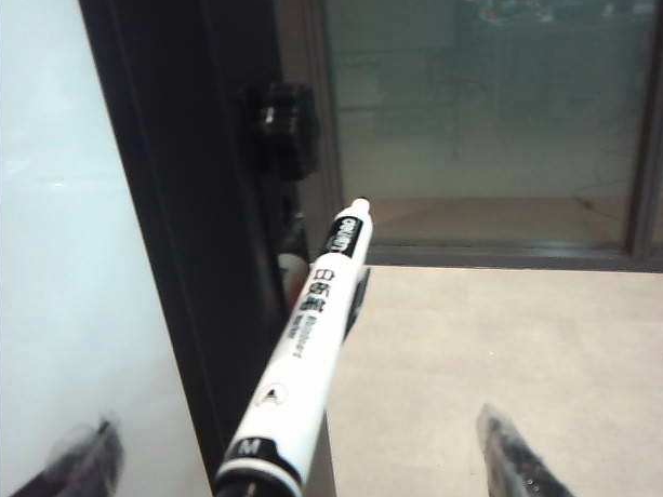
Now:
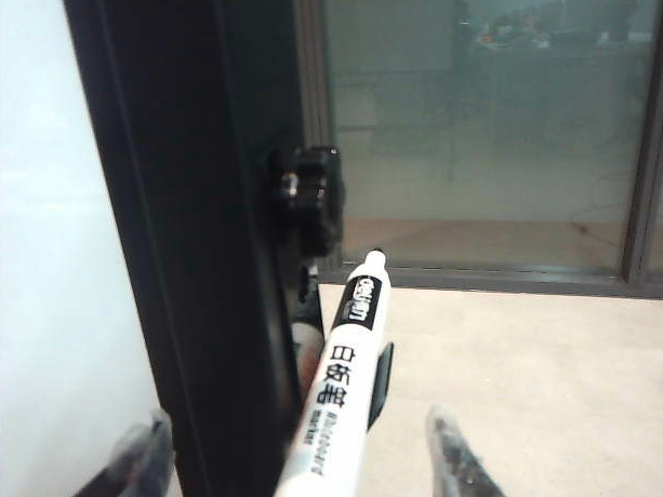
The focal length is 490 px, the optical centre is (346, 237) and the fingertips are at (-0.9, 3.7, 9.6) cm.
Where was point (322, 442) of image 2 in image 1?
[302, 336]
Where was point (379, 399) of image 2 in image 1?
[355, 310]
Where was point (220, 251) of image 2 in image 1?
[208, 174]
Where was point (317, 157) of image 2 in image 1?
[289, 89]
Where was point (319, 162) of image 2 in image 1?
[291, 93]
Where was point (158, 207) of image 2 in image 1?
[155, 137]
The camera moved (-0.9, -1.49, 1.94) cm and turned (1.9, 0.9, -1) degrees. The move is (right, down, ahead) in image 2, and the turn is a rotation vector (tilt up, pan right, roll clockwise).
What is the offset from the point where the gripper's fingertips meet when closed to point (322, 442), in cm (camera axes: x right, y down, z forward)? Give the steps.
Match in image 1: (302, 336)
Lens distortion: small
Corrected for the turn = (302, 336) rotated by (-1.9, -0.9, 1) degrees = (292, 352)
Parallax in y = 352 - 442 = -90 px
Pixels from centre = 352 - 237 = 115 px
Depth = (focal length * move down - pixels from centre * move ahead) / parallax = (490 * (-1.49) - 115 * 1.94) / (-90) = (-730.1 - 223.1) / (-90) = -953.2 / (-90) = 10.6 cm
Right of the camera = (x - centre x) * depth / focal length = (322 - 346) * 10.6 / 490 = -0.5 cm
Down from the camera = (y - centre y) * depth / focal length = (442 - 237) * 10.6 / 490 = 4.4 cm
Offset = (right, down, depth) - fingertips = (-0.5, 4.4, 10.6) - (-0.9, 3.7, 9.6) = (0.4, 0.7, 1.0) cm
Between the fingers? maybe
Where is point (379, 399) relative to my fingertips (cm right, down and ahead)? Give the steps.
Match in image 1: (355, 310)
Lens distortion: small
Corrected for the turn = (355, 310) rotated by (-1.9, -0.9, 1) degrees = (346, 327)
Parallax in y = 327 - 399 = -72 px
Pixels from centre = 327 - 237 = 90 px
Depth = (focal length * move down - pixels from centre * move ahead) / parallax = (490 * (-1.49) - 90 * 1.94) / (-72) = (-730.1 - 174.6) / (-72) = -904.7 / (-72) = 12.6 cm
Right of the camera = (x - centre x) * depth / focal length = (379 - 346) * 12.6 / 490 = 0.8 cm
Down from the camera = (y - centre y) * depth / focal length = (399 - 237) * 12.6 / 490 = 4.2 cm
Offset = (right, down, depth) - fingertips = (0.8, 4.2, 12.6) - (-0.9, 3.7, 9.6) = (1.7, 0.5, 3.0) cm
Between the fingers? no
